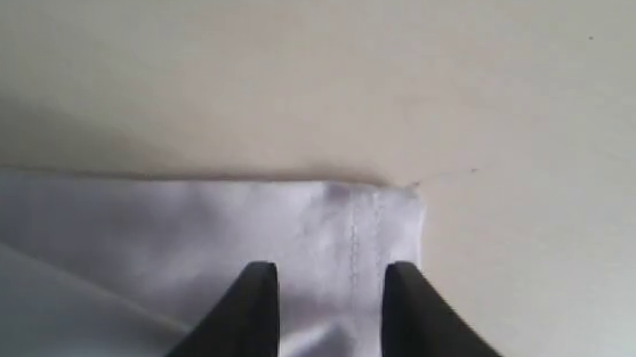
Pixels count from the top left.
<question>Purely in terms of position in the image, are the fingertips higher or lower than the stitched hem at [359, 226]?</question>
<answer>lower</answer>
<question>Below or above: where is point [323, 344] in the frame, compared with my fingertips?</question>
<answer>below</answer>
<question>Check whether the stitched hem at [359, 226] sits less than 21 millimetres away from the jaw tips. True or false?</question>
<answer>false</answer>
